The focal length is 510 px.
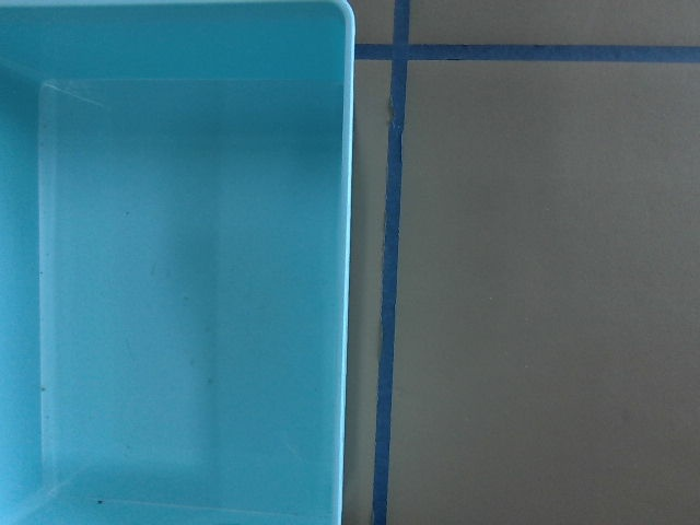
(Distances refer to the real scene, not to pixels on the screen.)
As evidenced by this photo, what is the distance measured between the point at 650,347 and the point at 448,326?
0.437 ft

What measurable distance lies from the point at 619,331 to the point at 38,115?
16.87 inches

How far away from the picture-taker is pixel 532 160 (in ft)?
1.101

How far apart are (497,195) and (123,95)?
0.267m

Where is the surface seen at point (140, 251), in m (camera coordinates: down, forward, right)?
(-0.007, 0.359, -0.150)

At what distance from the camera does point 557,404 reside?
1.128 feet

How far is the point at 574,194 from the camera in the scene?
0.335 metres

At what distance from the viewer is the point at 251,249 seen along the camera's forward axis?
352 mm

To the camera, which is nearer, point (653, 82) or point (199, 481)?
point (653, 82)

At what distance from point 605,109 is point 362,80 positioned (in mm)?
160

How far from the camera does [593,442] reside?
0.343m

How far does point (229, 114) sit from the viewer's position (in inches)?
13.70

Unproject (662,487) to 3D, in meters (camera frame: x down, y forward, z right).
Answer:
(0.154, 0.341, 0.211)

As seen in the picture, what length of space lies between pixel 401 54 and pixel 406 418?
249mm

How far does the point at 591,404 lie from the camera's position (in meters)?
0.342

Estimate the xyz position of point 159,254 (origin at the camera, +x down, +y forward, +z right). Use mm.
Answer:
(-5, 358, -136)

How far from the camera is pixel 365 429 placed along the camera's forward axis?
1.169 ft

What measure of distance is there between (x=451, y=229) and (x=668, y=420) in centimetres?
19.4

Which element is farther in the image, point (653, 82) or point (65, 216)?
point (65, 216)

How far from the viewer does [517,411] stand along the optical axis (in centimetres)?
34.6
